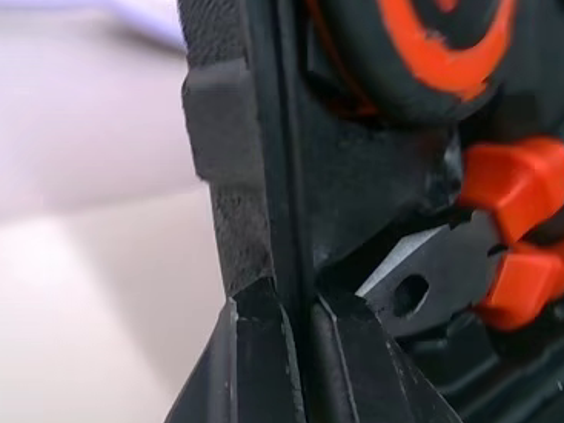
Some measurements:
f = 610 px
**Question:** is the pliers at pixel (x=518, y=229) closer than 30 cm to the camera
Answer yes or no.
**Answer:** yes

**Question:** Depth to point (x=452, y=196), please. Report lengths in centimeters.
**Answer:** ~12.4 cm

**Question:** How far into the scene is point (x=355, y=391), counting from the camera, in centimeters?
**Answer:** ~6.8 cm

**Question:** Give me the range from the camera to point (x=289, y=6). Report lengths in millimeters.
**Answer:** ~86 mm

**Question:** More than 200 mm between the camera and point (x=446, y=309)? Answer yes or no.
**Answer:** no

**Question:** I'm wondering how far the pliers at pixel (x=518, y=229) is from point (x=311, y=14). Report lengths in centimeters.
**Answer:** ~6.8 cm

